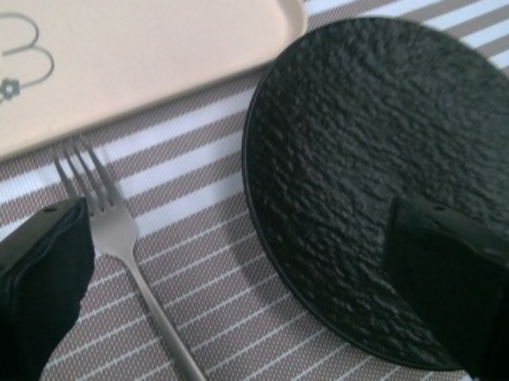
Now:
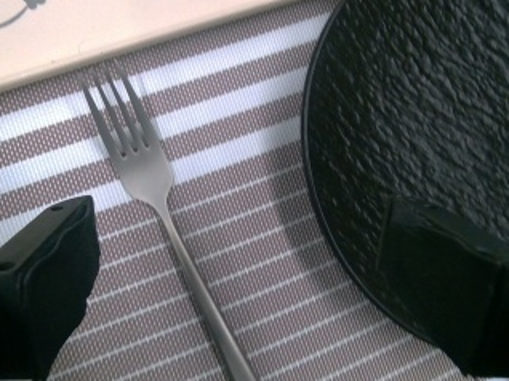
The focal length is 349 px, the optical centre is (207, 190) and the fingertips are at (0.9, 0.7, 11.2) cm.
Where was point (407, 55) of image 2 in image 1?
[324, 114]
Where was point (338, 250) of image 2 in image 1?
[289, 282]
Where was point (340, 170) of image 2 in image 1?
[281, 211]
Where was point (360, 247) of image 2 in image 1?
[308, 276]
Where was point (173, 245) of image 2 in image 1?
[142, 293]
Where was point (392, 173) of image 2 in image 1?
[327, 210]
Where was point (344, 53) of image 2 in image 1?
[272, 116]
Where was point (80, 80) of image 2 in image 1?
[51, 154]
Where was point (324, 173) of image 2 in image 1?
[267, 215]
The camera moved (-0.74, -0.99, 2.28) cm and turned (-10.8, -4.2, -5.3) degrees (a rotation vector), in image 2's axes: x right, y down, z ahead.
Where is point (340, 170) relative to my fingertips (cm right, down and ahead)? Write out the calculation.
In image 1: (281, 211)
Lens distortion: small
With the camera's turn undone = (281, 211) rotated by (10.8, 4.2, 5.3) degrees = (309, 153)
Shift in x = 309 − 340 = -31 px
Pixels from centre = 309 − 207 = 102 px
Depth = (focal length × move right − pixels from centre × move ahead) / shift = (349 × (-0.74) − 102 × 2.28) / (-31) = (-258.26 − 232.56) / (-31) = -490.82 / (-31) = 15.8 cm
Right of the camera = (x − centre x) × depth / focal length = (340 − 207) × 15.8 / 349 = 6.0 cm
Down from the camera = (y − centre y) × depth / focal length = (170 − 190) × 15.8 / 349 = -0.9 cm
From the fingertips = (right, down, depth) − fingertips = (6.0, -0.9, 15.8) − (0.9, 0.7, 11.2) = (5.1, -1.6, 4.6) cm
Between the fingers? no
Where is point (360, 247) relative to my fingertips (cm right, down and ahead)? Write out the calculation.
In image 1: (308, 276)
Lens distortion: small
With the camera's turn undone = (308, 276) rotated by (10.8, 4.2, 5.3) degrees = (327, 220)
Shift in x = 327 − 360 = -33 px
Pixels from centre = 327 − 207 = 120 px
Depth = (focal length × move right − pixels from centre × move ahead) / shift = (349 × (-0.74) − 120 × 2.28) / (-33) = (-258.26 − 273.6) / (-33) = -531.86 / (-33) = 16.1 cm
Right of the camera = (x − centre x) × depth / focal length = (360 − 207) × 16.1 / 349 = 7.1 cm
Down from the camera = (y − centre y) × depth / focal length = (247 − 190) × 16.1 / 349 = 2.6 cm
From the fingertips = (right, down, depth) − fingertips = (7.1, 2.6, 16.1) − (0.9, 0.7, 11.2) = (6.2, 1.9, 4.9) cm
Between the fingers? no
